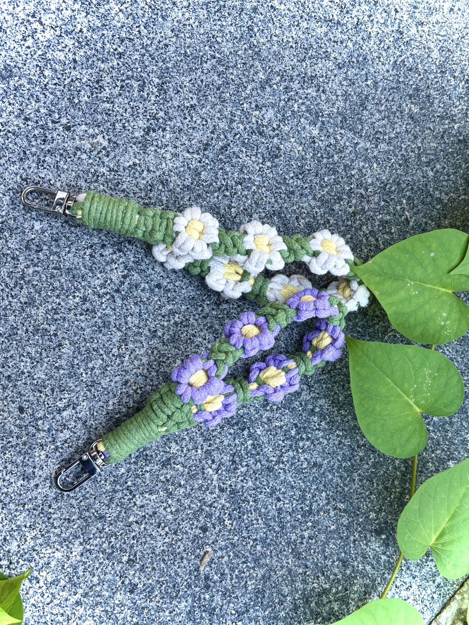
Between the crocheted flower strap @ 226,249 and the silver lobster clasp @ 56,203, what's the distance?
8.4 cm
Between the point at 220,492 and the point at 225,425, what's the distance?
3.4 cm
Between the point at 50,234 and the point at 429,16, what's the distance?
22.9 cm
Judge whether the silver lobster clasp @ 56,203 lies more than 25 cm away from the camera.
Yes
If I'm looking through this camera, how far away is the crocheted flower strap @ 226,249?
32.9 cm
